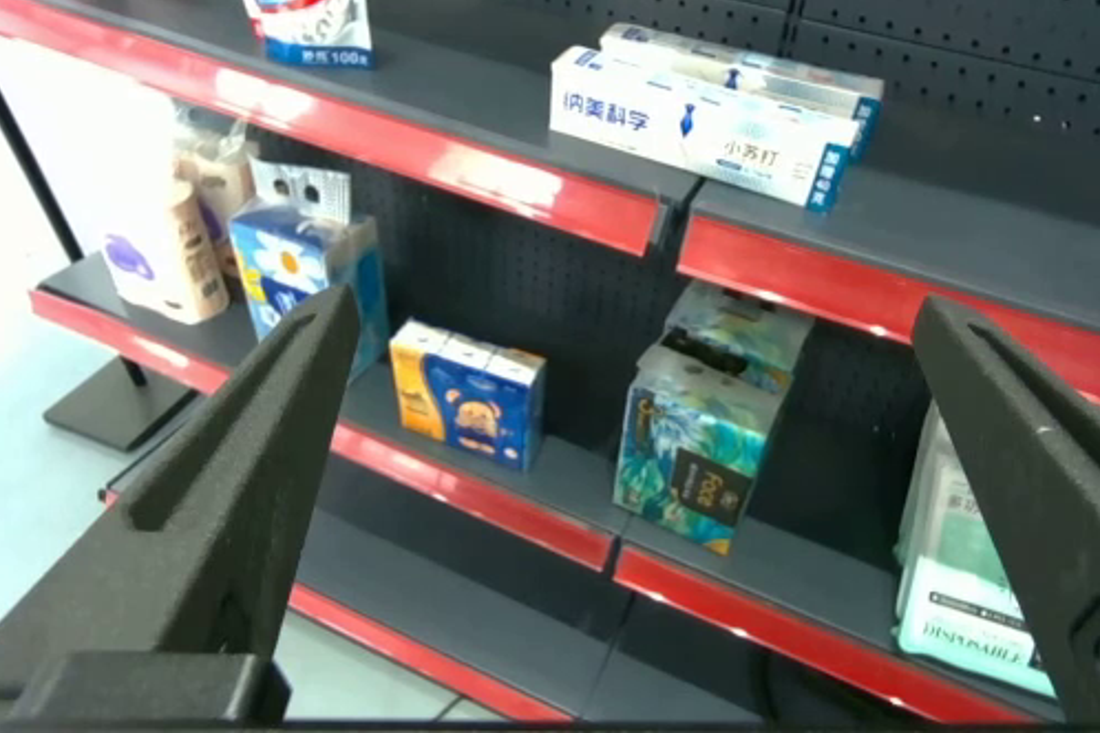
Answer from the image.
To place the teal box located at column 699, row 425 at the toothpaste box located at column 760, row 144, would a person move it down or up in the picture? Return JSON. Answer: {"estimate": "up"}
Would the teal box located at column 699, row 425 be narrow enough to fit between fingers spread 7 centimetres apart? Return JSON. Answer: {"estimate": false}
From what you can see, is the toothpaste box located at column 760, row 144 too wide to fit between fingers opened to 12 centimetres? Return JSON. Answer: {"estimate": false}
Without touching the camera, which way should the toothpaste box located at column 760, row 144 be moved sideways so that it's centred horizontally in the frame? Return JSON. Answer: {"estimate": "left"}
